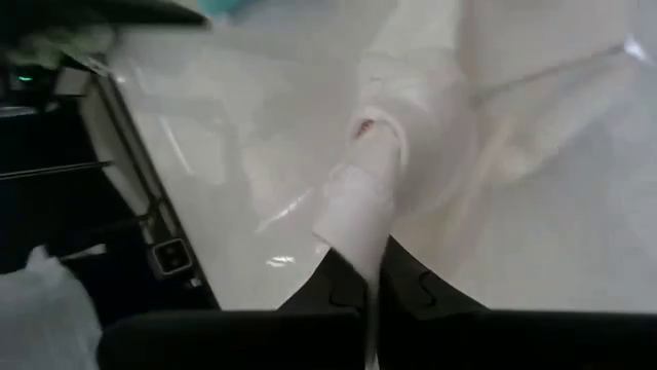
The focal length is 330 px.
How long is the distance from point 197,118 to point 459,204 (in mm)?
333

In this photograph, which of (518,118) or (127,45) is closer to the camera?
(518,118)

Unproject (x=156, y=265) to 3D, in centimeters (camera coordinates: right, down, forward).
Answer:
(-23.7, 10.7, 44.3)

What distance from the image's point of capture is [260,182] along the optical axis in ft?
1.257

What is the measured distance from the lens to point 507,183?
0.802ft

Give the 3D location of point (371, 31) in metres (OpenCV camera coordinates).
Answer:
(0.033, -0.131, 0.280)

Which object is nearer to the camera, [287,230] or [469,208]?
[469,208]

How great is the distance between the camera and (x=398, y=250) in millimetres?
85

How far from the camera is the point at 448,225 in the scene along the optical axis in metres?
0.274

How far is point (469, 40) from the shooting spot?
0.241m

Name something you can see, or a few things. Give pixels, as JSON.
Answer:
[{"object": "white garment", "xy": [358, 211]}]

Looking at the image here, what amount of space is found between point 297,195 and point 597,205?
25.5cm

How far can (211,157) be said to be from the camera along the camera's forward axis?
423 mm

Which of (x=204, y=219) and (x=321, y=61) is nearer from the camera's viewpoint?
(x=321, y=61)

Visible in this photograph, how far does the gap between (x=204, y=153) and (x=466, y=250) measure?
0.332 metres

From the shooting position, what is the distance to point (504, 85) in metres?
0.234

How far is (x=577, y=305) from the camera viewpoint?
0.766ft

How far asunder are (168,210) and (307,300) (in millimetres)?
502
